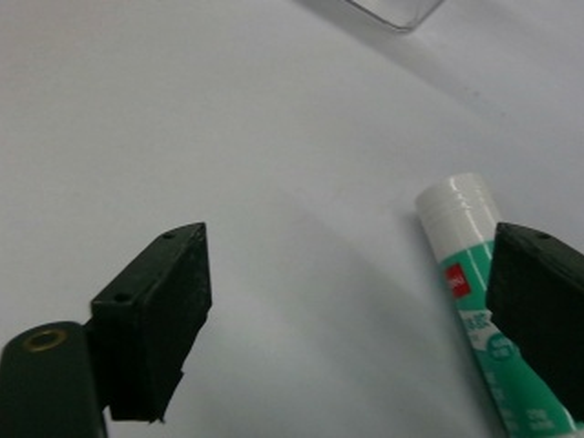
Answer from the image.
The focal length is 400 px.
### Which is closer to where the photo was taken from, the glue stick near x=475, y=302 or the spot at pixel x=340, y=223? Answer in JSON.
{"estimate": "glue stick near x=475, y=302"}

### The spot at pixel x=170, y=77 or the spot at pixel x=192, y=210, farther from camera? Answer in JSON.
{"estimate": "spot at pixel x=170, y=77"}

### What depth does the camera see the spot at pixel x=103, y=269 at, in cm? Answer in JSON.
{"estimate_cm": 15.2}

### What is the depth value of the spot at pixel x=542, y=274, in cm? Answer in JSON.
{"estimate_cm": 7.3}

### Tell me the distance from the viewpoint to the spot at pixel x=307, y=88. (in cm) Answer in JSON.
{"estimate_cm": 18.1}

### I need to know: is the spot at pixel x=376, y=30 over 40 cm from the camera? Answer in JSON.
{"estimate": false}

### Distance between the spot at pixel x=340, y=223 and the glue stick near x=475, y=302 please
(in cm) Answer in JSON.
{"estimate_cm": 5.7}

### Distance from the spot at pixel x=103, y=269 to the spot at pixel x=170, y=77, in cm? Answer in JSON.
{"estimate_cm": 9.2}

